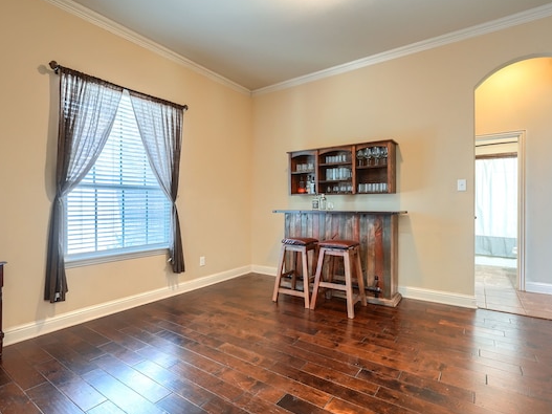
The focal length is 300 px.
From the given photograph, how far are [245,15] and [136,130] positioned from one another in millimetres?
1544

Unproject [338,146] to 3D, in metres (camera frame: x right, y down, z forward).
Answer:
(0.76, -0.73, 3.66)

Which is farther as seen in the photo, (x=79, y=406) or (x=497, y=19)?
(x=497, y=19)

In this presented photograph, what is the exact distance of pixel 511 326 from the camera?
259 centimetres

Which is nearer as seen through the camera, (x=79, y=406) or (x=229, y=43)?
(x=79, y=406)

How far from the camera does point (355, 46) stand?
334 cm

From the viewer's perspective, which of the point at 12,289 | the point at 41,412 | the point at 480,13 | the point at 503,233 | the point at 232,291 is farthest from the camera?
the point at 503,233

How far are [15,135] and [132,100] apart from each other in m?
1.05

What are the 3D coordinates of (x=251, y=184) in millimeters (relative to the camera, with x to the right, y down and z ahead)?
(-373, -340, 4687)

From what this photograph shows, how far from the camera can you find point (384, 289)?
315 centimetres

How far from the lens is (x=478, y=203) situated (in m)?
6.37

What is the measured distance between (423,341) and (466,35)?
2.96m

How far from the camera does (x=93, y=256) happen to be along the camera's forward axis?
9.15 ft

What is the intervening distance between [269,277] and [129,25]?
11.1 ft

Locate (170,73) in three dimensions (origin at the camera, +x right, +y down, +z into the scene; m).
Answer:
(-1.21, -1.52, 3.45)

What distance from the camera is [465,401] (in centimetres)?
159

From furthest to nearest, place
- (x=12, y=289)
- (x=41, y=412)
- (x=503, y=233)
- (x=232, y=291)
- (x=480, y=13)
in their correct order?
1. (x=503, y=233)
2. (x=232, y=291)
3. (x=480, y=13)
4. (x=12, y=289)
5. (x=41, y=412)

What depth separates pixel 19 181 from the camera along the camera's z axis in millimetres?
2326

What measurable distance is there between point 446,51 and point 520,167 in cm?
177

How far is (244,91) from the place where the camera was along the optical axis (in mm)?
4531

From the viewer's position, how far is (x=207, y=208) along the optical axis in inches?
155

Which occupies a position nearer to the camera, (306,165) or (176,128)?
(176,128)

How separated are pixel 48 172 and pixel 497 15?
13.7 feet
